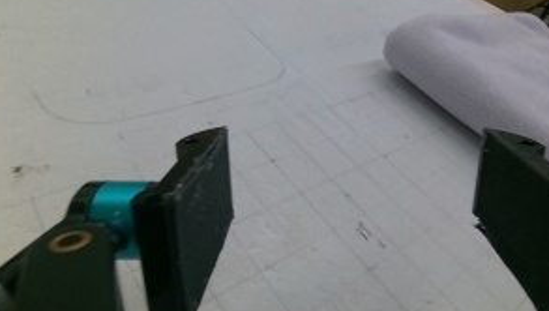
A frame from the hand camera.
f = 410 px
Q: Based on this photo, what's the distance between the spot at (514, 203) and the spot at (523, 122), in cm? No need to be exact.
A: Roughly 17 cm in a straight line.
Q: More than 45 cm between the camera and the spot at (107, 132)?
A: no
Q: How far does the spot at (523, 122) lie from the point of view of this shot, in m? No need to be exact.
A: Looks like 0.22 m.
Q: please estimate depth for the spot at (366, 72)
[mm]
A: Roughly 290 mm.
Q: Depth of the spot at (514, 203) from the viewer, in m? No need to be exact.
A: Around 0.08 m.
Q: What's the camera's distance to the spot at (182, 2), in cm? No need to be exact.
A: Depth: 32 cm.
